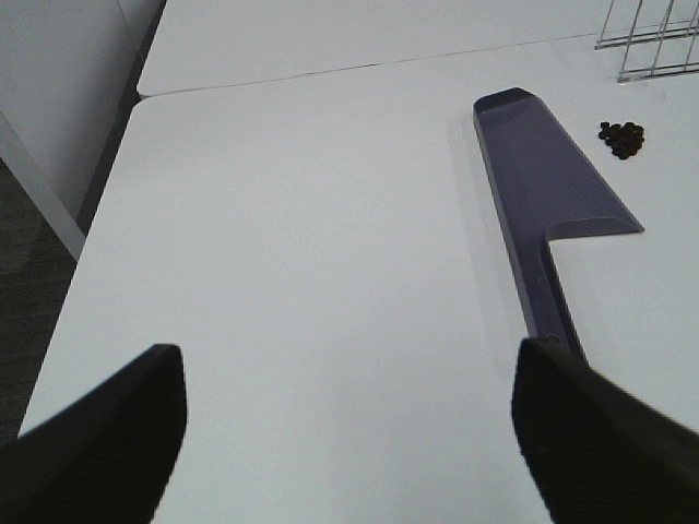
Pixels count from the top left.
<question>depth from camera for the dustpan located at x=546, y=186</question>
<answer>50.7 cm.</answer>
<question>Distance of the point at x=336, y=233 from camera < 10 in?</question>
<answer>Nope.</answer>
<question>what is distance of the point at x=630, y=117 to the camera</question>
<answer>56.2 cm.</answer>
